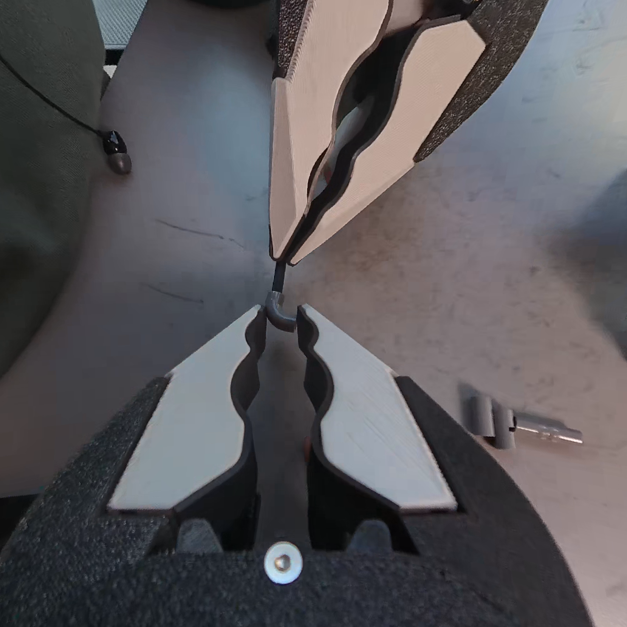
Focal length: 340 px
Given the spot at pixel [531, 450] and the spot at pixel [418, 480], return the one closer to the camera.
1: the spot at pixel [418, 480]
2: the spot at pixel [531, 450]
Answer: 1
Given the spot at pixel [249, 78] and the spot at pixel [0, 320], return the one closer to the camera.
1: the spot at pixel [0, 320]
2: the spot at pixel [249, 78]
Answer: 1
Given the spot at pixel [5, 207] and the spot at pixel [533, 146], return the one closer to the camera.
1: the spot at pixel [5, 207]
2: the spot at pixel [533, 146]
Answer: 1
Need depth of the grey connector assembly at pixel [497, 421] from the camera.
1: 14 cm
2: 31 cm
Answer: 1
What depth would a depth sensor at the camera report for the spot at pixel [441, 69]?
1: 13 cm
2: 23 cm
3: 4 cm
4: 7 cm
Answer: 1
